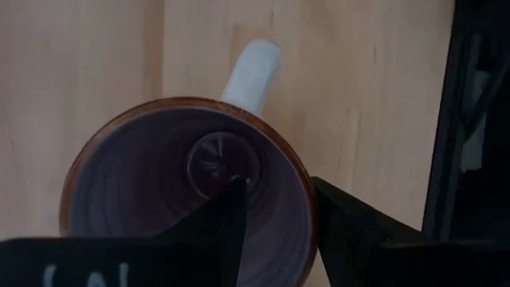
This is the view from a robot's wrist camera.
From the tips of the fingers, how far is it to the purple-banded white mug located at (187, 199)? A rough figure will do.
=> 5 cm.
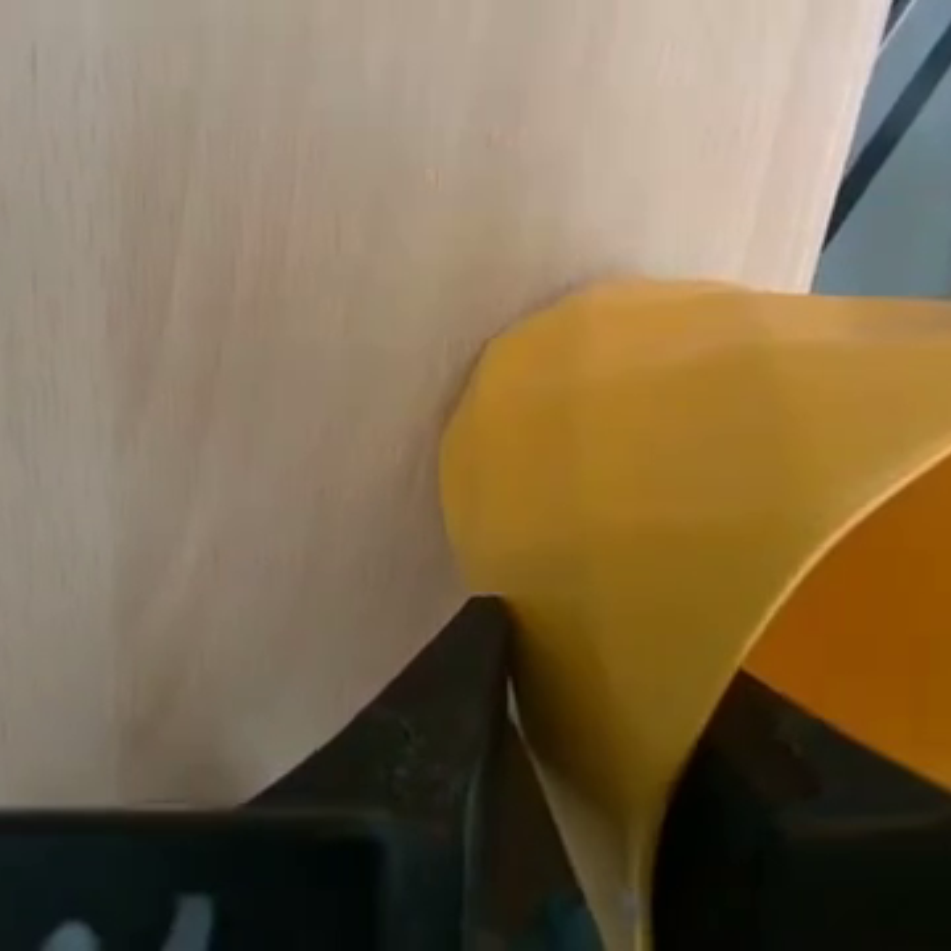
From the tips of the fingers, how far is it to the pale wooden board located at (170, 344)? A rough figure will do.
=> 7 cm.
